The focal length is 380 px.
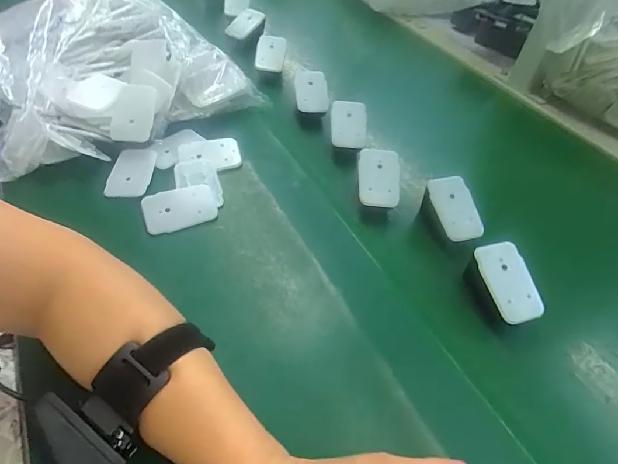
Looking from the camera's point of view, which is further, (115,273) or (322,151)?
(322,151)

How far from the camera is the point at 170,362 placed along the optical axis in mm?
231

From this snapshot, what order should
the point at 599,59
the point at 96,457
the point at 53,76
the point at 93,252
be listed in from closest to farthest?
the point at 96,457, the point at 93,252, the point at 53,76, the point at 599,59

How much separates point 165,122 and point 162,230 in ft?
0.484

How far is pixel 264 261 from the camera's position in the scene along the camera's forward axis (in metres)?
0.358

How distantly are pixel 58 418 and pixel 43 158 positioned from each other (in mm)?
281

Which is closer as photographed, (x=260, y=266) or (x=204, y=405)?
(x=204, y=405)

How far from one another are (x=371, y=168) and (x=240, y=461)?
29.5 centimetres

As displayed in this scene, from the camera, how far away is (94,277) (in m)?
0.245

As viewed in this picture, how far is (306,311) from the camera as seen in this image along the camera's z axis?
1.077ft

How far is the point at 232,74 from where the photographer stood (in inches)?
18.77

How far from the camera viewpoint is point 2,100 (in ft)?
1.356

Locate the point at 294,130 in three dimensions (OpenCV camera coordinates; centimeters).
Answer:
(-1.8, -13.1, 49.3)

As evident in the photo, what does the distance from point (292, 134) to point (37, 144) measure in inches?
10.95

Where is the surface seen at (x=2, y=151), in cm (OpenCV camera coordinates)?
(-31.6, -8.3, 39.4)

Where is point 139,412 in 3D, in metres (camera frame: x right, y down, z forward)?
(-0.099, 0.106, 0.224)

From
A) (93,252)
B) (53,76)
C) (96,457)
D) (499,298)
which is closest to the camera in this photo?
(96,457)

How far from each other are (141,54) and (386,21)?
0.424 metres

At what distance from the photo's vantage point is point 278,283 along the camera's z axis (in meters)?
0.346

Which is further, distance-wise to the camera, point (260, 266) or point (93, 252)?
point (260, 266)

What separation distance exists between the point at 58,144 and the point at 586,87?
0.637 m

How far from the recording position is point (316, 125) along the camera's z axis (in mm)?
487

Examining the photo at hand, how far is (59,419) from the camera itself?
0.743 feet
